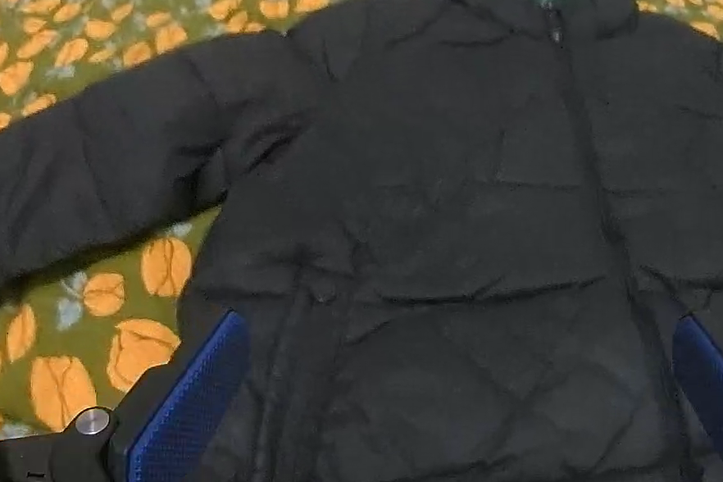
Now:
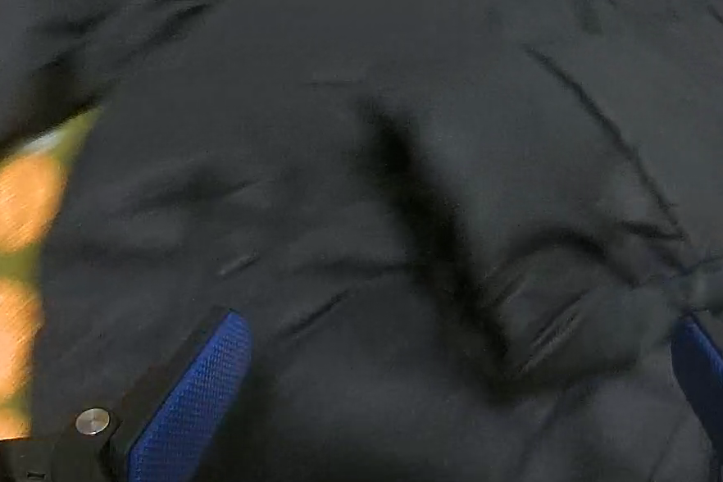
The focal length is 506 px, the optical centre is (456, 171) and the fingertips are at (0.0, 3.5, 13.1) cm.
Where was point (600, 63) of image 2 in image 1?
[598, 156]
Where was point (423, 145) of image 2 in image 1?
[456, 225]
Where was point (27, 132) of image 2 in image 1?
[170, 221]
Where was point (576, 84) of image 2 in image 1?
[577, 175]
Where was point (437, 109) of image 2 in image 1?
[467, 201]
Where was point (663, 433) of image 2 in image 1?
[633, 408]
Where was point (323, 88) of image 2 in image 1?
[382, 190]
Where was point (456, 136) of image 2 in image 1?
[481, 218]
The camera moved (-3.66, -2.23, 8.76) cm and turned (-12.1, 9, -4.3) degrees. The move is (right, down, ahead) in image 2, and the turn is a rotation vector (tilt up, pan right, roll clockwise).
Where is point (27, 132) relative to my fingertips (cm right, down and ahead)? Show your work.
In image 1: (170, 221)
Lens distortion: too large to triangulate
Estimated depth ≈ 15.8 cm
Right of the camera ≈ -18.4 cm
Down from the camera ≈ -1.7 cm
From the fingertips = (right, down, depth) - fingertips = (-18.4, -1.7, 15.8) - (0.0, 3.5, 13.1) = (-18.4, -5.2, 2.7) cm
Between the fingers? no
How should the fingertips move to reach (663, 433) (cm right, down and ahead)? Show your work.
In image 1: (633, 408)
Lens distortion: too large to triangulate
Estimated depth ≈ 15.5 cm
Right of the camera ≈ 7.5 cm
Down from the camera ≈ 9.5 cm
From the fingertips = (right, down, depth) - fingertips = (7.5, 9.5, 15.5) - (0.0, 3.5, 13.1) = (7.5, 6.0, 2.4) cm
Between the fingers? no
